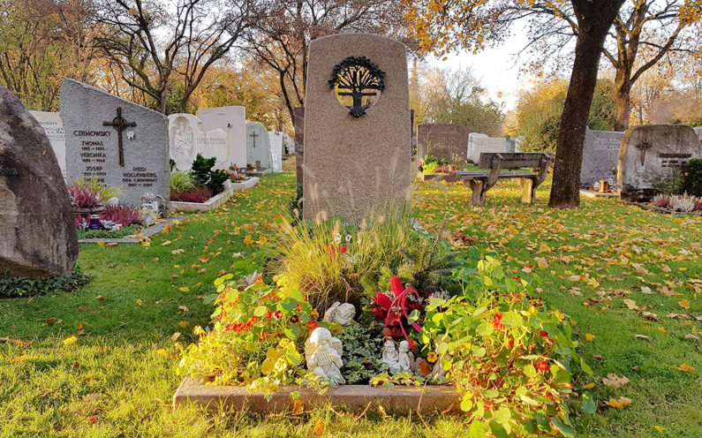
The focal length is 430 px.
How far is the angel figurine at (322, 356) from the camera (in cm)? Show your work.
Edges: (325, 327), (330, 385)
True size ≈ 32.7 cm
Apparent size = √((330 − 325)² + (385 − 327)²) = 58 px
Depth = focal length × true size / apparent size = 430 × 32.7 / 58 = 242.4 cm
